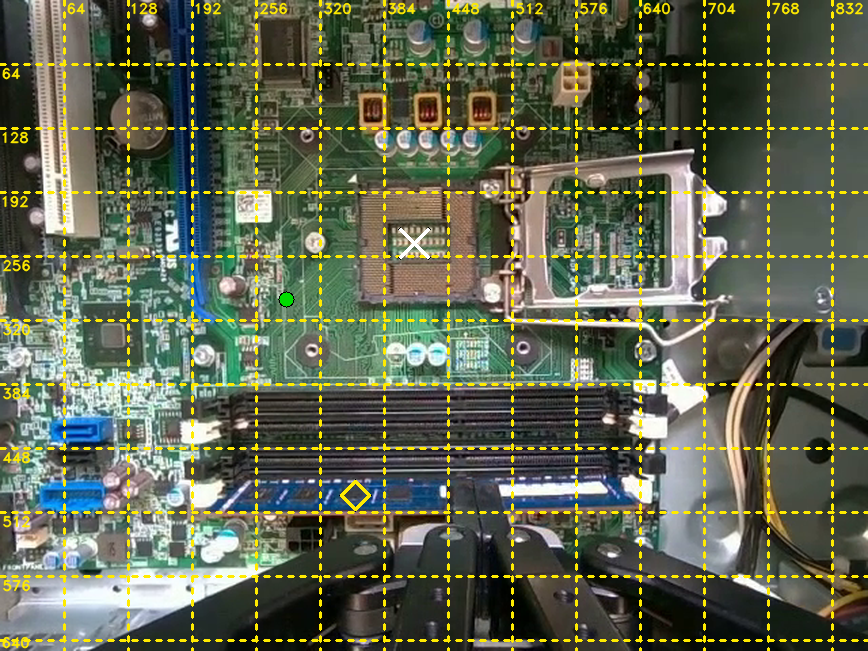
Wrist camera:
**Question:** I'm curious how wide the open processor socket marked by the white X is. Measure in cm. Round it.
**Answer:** Approx. 4cm

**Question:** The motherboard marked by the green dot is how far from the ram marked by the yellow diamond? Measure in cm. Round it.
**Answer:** Approx. 7cm

